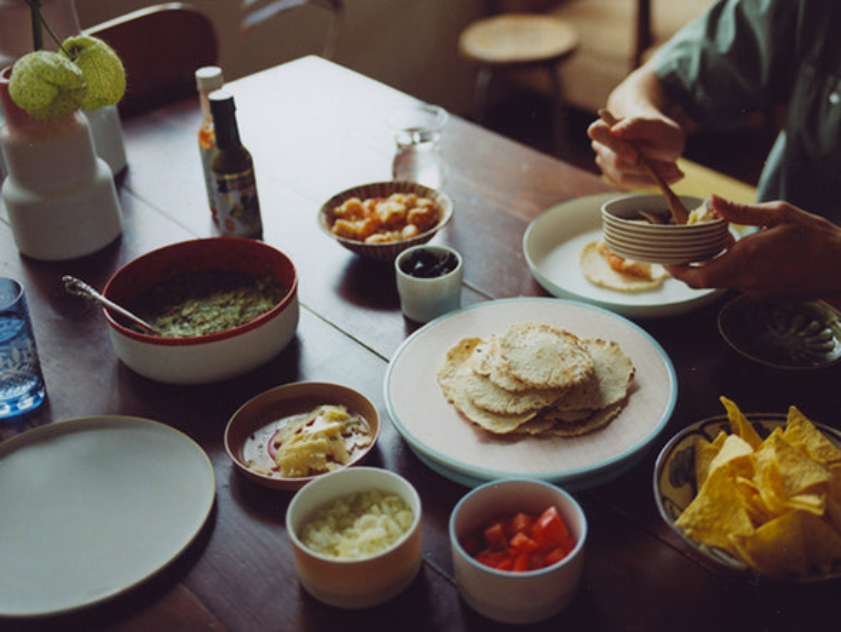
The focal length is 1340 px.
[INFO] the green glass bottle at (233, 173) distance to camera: 1.46 meters
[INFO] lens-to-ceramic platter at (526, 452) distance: 1.17 meters
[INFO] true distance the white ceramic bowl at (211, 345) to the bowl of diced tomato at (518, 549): 0.37 meters
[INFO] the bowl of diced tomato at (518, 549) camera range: 1.05 meters
